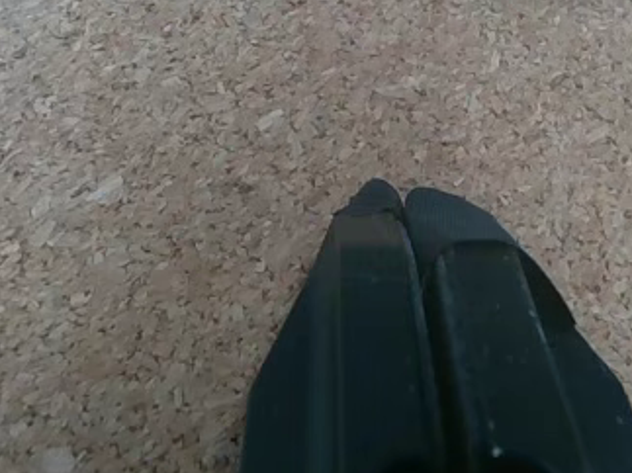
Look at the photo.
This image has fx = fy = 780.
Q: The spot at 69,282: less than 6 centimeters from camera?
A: No.
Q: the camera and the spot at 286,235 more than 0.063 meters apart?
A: Yes.
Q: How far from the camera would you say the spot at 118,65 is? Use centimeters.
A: 11.8 centimeters.
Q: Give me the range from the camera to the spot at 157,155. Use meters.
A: 0.110 meters.
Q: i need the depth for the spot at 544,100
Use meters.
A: 0.117 meters.
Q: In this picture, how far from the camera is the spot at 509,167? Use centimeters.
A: 11.1 centimeters.
